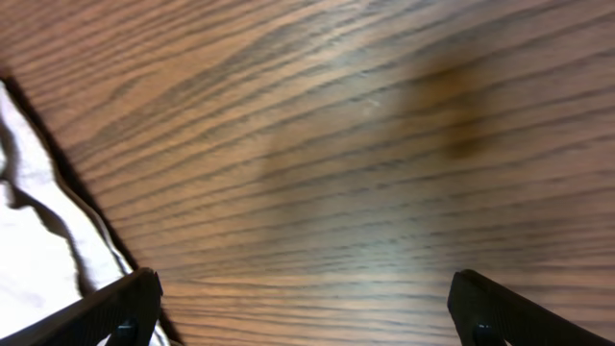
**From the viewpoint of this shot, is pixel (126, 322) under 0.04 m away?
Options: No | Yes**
No

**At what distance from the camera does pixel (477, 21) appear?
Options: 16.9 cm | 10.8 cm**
10.8 cm

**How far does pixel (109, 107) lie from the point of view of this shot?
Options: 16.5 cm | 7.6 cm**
16.5 cm

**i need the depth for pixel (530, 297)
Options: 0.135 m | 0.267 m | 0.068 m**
0.135 m

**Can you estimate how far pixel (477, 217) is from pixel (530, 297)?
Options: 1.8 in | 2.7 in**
1.8 in

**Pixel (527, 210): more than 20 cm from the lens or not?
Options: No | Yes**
No

